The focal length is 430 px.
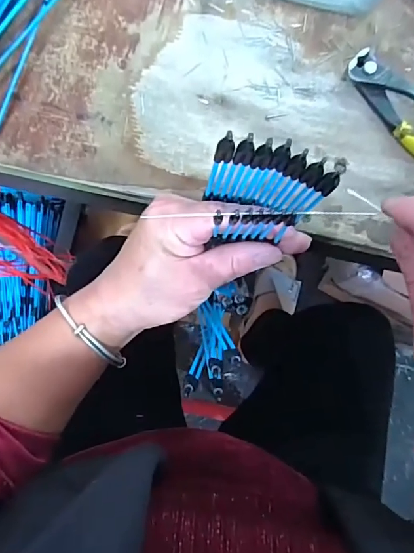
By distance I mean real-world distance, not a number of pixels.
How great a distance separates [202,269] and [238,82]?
7.36 inches

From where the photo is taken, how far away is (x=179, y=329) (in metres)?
1.084

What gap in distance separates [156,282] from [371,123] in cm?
23.3

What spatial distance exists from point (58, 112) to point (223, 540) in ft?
0.996

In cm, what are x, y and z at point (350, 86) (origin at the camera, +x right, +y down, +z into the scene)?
(11.6, -15.2, 35.7)

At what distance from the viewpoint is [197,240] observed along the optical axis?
0.770ft

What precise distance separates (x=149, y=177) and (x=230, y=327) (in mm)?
791

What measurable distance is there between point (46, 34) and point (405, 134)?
28.8 centimetres

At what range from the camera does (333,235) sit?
0.333 meters

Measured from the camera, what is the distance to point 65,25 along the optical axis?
343 millimetres

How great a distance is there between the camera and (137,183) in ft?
1.065

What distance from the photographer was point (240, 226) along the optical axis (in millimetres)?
233

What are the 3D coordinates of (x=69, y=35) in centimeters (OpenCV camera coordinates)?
(-10.6, -18.5, 34.2)

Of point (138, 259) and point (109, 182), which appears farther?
point (109, 182)

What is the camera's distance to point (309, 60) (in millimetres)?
359

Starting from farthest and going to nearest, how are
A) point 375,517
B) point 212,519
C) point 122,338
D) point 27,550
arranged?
point 122,338
point 375,517
point 212,519
point 27,550

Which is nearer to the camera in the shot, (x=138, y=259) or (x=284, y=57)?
(x=138, y=259)

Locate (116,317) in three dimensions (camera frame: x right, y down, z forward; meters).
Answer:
(-0.054, 0.025, 0.252)

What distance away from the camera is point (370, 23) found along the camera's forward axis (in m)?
0.372

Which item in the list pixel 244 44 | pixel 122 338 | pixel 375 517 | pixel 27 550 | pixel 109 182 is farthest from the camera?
pixel 244 44

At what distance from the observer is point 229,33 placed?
0.357 meters

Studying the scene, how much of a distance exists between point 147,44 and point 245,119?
0.317 ft
